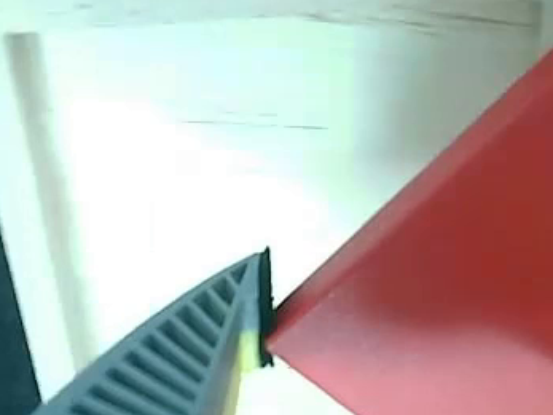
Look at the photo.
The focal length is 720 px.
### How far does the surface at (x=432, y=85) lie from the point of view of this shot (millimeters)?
It's roughly 134 millimeters from the lens.

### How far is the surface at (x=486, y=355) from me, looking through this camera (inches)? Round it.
I'd estimate 5 inches.

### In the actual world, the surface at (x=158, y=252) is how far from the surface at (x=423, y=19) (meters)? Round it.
Somewhere around 0.08 meters.

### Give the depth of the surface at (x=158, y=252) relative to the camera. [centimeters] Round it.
16 centimeters from the camera.

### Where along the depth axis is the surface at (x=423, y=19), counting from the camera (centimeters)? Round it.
The camera is 13 centimeters from the surface at (x=423, y=19).

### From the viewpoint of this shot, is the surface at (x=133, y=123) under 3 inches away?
nope

